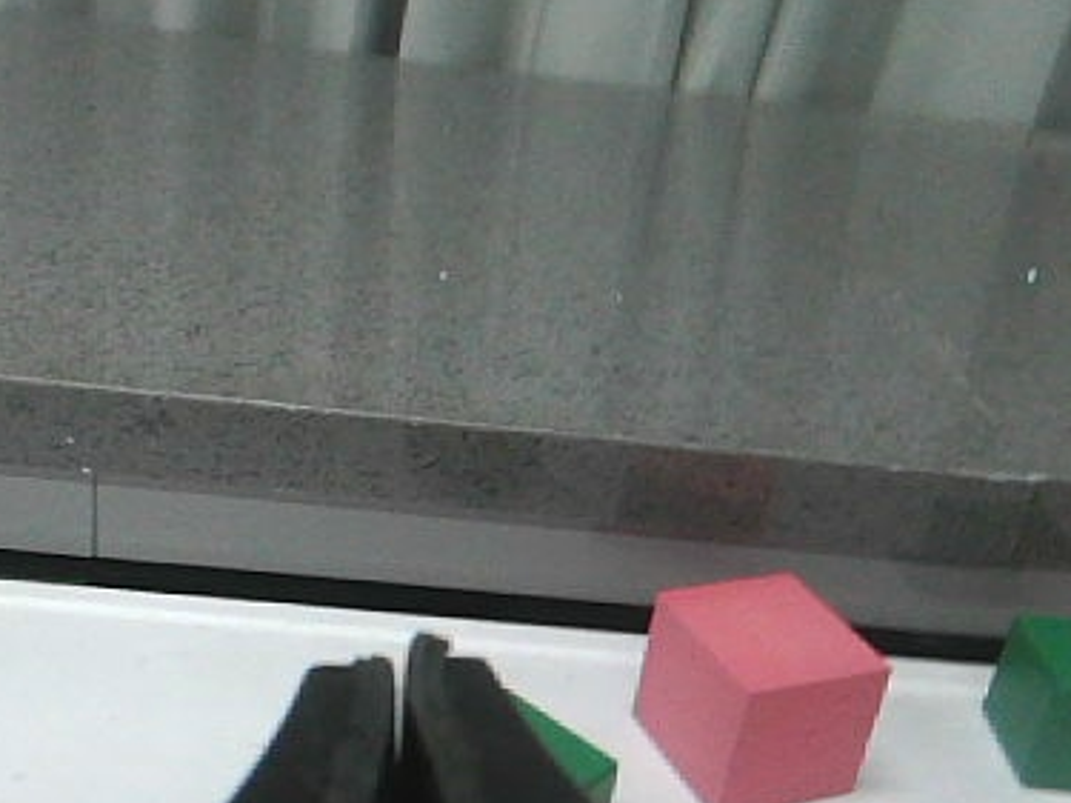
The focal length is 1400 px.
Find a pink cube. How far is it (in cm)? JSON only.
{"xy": [758, 692], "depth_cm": 47.7}
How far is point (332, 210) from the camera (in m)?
0.761
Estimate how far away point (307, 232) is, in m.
0.724
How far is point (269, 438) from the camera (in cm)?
55.2
